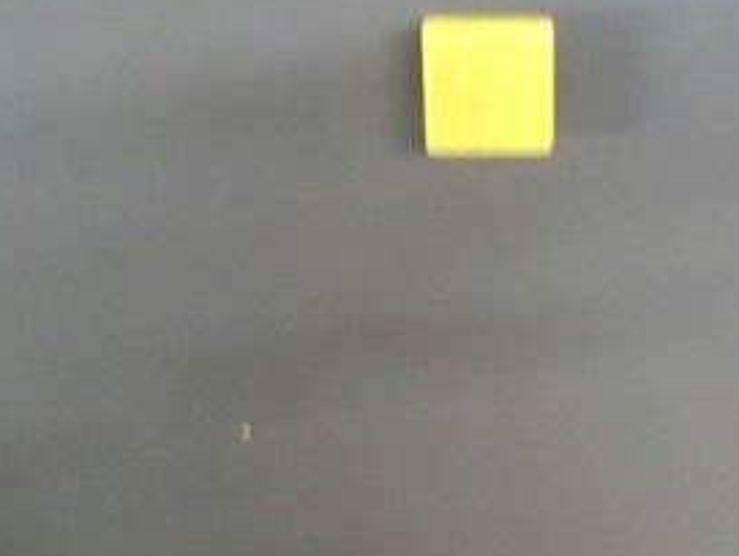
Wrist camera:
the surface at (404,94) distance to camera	0.451 m
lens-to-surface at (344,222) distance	0.469 m
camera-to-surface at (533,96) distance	0.398 m
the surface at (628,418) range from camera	0.474 m
